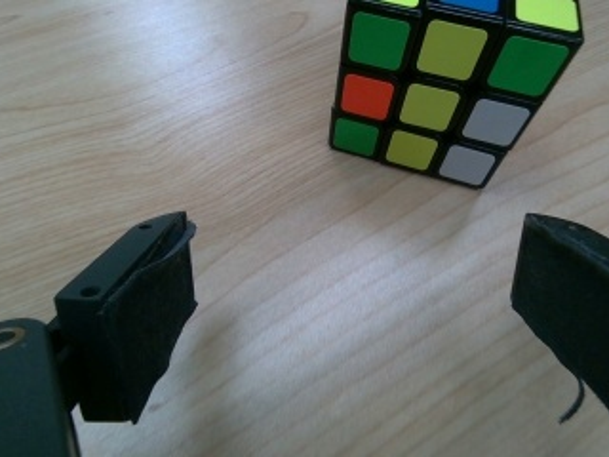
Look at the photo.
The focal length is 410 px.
The spot at pixel [236, 345] sits 11cm from the camera.
The spot at pixel [294, 84] lies at roughly 17cm from the camera.
Comparing the spot at pixel [332, 151] and the spot at pixel [353, 324], the more distant object is the spot at pixel [332, 151].
From the viewpoint of this photo, the spot at pixel [229, 221] is 13cm away.
Between the spot at pixel [415, 242] and the spot at pixel [82, 377], the one lying at greater depth is the spot at pixel [415, 242].
As the crow flies, the spot at pixel [294, 84] to the spot at pixel [332, 151] is 4cm.
The segment joining the spot at pixel [353, 324] and the spot at pixel [229, 221] has a length of 5cm.
